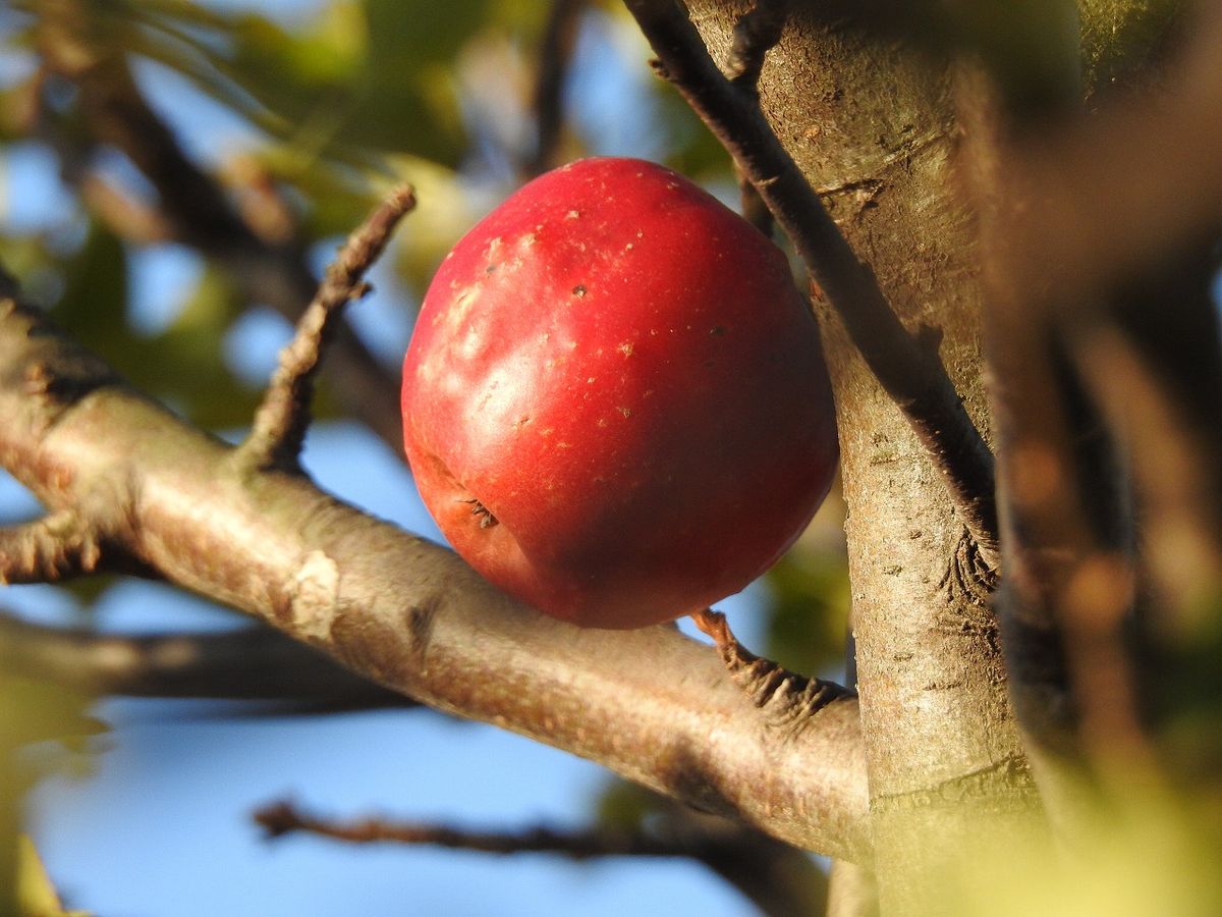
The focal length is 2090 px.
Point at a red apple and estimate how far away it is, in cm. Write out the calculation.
Position in the image: (616, 397)
Edge pixels: (572, 166), (660, 617)
Size in the image = √((660 − 572)² + (617 − 166)²) = 460 px
Actual size ≈ 7.0 cm
Distance from the camera = focal length × actual size / size in the image = 2090 × 7.0 / 460 = 31.8 cm
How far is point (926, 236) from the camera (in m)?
0.288
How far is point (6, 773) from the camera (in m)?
0.238
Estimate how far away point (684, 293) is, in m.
0.314
